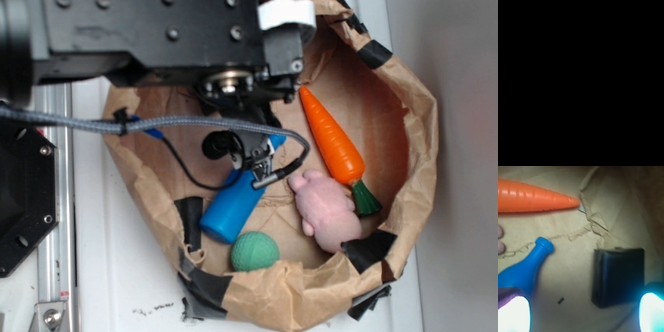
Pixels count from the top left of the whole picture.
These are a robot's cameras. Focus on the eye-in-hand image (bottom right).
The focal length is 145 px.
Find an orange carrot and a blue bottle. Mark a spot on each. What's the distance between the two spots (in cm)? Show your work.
Orange carrot: pixel (517, 195), depth ≈ 11.6 cm
Blue bottle: pixel (517, 272), depth ≈ 11.0 cm
Difference in the image plane ≈ 6.2 cm
Depth difference = 11.6 − 11.0 = 0.6 cm
Distance = √(difference in the image plane² + depth difference²) = √(6.2² + 0.6²) = 6.2 cm
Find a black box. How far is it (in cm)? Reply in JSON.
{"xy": [617, 276], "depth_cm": 11.3}
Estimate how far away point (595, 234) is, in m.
0.141
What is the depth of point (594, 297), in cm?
12.0
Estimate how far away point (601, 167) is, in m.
0.139
